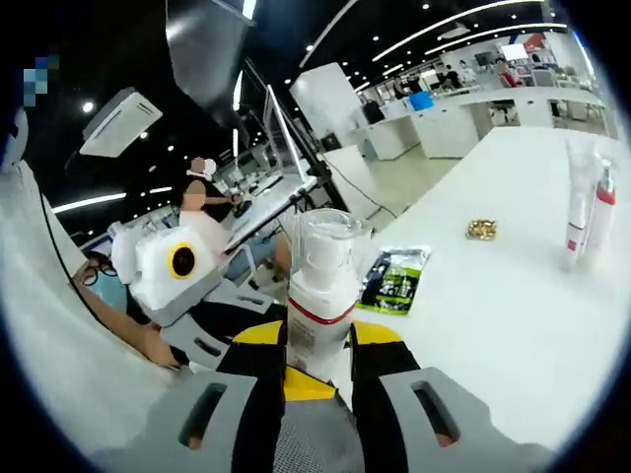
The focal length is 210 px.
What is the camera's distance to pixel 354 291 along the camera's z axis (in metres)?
0.090

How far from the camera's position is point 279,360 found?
0.070 m

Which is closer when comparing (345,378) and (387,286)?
(345,378)

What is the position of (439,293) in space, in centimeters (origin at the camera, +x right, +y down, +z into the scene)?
(18.5, 9.2, 26.8)

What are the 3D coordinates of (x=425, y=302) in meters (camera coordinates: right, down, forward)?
(0.162, 0.104, 0.271)

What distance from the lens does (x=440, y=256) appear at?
0.324 m

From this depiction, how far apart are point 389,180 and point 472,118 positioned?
1.503 meters

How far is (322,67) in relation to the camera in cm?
359.0

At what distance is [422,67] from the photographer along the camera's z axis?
3645 mm

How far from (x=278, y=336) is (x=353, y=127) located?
14.993 ft

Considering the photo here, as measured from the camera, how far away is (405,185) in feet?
7.651

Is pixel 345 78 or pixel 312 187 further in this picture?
pixel 345 78

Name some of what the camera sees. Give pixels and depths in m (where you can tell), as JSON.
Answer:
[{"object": "gold packet", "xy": [481, 230], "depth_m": 0.305}, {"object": "slim bottles", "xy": [589, 212]}, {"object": "sachet", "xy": [394, 279], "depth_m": 0.341}]

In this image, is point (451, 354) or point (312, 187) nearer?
point (451, 354)

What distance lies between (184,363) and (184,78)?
2.874 ft

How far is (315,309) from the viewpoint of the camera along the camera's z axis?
87mm

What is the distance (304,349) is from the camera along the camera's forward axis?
0.099 m

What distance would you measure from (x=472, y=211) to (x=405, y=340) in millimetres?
315
